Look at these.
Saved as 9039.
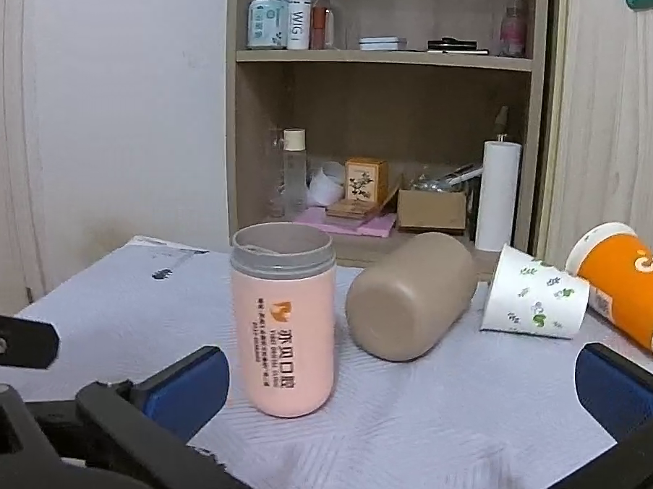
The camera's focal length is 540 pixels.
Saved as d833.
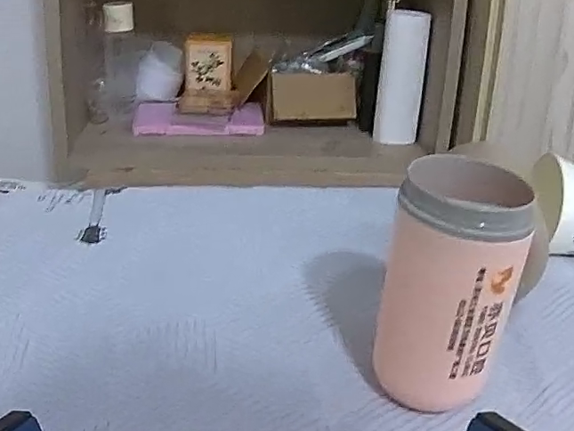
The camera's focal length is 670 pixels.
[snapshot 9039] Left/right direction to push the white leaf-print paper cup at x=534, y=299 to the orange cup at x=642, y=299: right.
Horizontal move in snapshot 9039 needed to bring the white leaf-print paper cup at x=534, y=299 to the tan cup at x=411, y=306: left.
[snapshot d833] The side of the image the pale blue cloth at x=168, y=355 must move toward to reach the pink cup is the right.
